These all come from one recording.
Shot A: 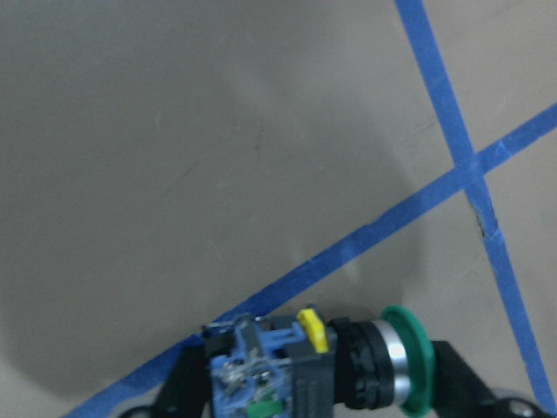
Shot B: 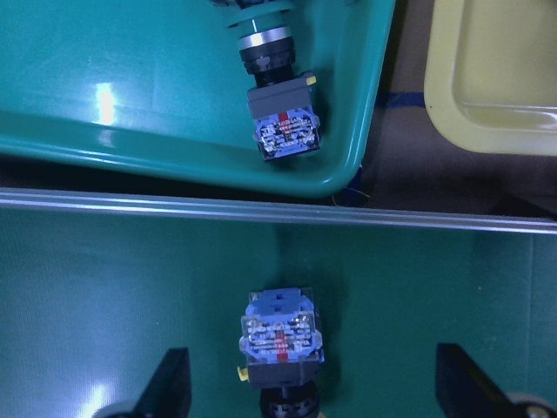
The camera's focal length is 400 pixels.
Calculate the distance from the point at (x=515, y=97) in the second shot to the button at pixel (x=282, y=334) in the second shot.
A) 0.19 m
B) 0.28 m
A

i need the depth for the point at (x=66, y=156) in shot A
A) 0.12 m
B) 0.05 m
A

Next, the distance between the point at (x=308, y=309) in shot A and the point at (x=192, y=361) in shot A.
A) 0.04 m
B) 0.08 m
A

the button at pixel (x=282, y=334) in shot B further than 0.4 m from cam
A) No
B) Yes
A

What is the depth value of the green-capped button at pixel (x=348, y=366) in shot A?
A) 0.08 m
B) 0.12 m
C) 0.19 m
B

